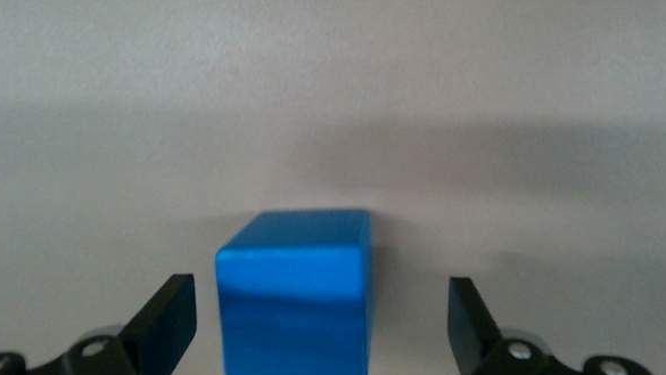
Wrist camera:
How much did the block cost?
Can't tell from the photo.

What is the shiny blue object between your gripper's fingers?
It's a blue block with flat sides.

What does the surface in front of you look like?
A plain, light greyish surface.

